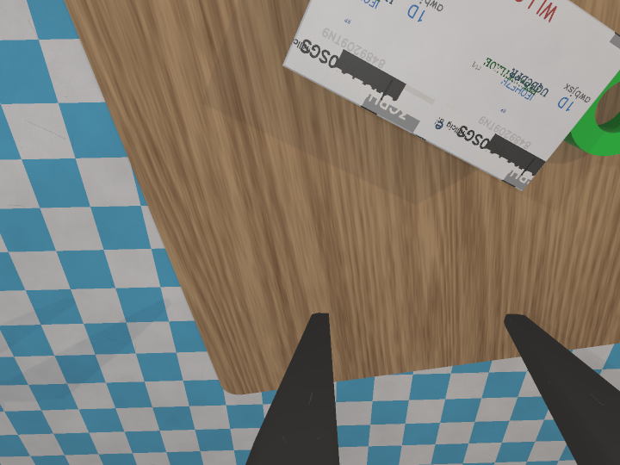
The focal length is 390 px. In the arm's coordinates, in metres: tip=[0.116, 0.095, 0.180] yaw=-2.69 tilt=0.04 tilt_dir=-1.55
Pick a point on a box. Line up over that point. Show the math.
Box: at (463, 71)
Going straight down, the gripper lands at: (358, 166)
Gap right in the picture ≈ 0.042 m
Gap up in the picture ≈ 0.068 m
Picture right, in the arm's axes = (cos(yaw), sin(yaw)) = (cos(-2.69), sin(-2.69)) = (-0.900, -0.436)
Picture up, in the arm's axes = (-sin(yaw), cos(yaw)) = (0.436, -0.900)
Move = gap right × picture right + gap up × picture up = 0.042 × (-0.900, -0.436) + 0.068 × (0.436, -0.900) = (-0.008, -0.080) m
New position = tip + move = (0.116, 0.095) + (-0.008, -0.080) = (0.108, 0.015) m
Length of the move = √((-0.008)² + (-0.080)²) = 0.080 m
Lined up to begin with (within 0.02 m)? 0.080 ≥ 0.02, so no
